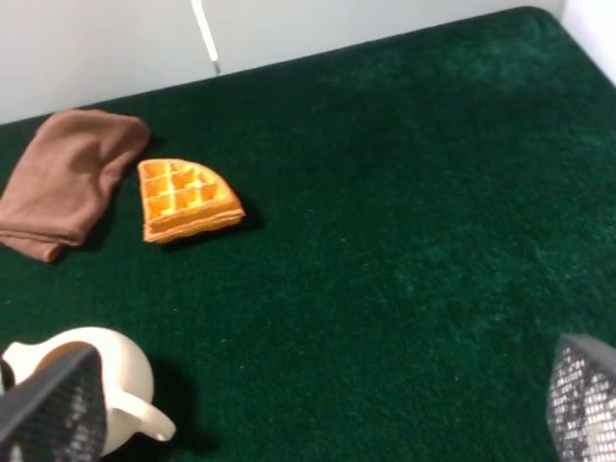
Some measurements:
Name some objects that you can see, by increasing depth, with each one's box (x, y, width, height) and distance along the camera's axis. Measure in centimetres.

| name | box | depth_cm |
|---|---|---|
| white teapot | [2, 327, 174, 128] | 38.0 |
| orange toy waffle | [138, 159, 107, 84] | 49.8 |
| brown cloth | [0, 110, 150, 153] | 53.1 |

